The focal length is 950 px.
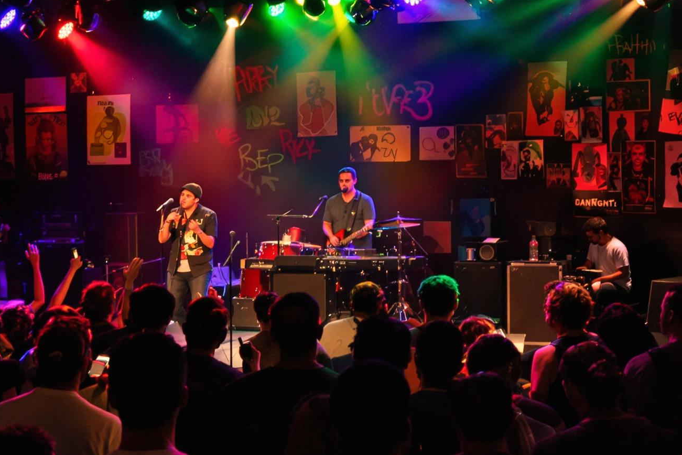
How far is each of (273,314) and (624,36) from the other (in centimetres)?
901

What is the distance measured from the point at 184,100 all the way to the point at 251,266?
3218 mm

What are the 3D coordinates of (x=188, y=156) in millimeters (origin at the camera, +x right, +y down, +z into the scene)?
(-2069, -964, 12714)

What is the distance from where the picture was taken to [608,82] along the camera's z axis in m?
11.5

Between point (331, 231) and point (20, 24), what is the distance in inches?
207

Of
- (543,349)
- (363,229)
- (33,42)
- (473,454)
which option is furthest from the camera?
(33,42)

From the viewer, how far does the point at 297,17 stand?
12.1 m

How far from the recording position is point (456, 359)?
132 inches

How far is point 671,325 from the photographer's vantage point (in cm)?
453

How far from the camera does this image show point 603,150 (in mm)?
11553

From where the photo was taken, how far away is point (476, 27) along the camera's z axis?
11.8 metres

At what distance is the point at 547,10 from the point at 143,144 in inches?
216

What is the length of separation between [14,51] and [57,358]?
35.7ft

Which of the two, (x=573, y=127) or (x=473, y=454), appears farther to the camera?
(x=573, y=127)

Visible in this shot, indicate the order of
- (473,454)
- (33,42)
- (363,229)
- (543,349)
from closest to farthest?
(473,454), (543,349), (363,229), (33,42)

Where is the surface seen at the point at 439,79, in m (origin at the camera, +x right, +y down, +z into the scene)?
(1.21, -1.84, 11.99)

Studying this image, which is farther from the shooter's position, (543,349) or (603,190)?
(603,190)

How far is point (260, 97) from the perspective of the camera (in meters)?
12.4

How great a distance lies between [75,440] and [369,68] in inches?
378

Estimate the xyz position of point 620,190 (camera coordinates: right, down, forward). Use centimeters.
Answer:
(323, -44, 1149)

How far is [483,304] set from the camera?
11083mm

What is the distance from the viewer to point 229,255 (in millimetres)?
10681
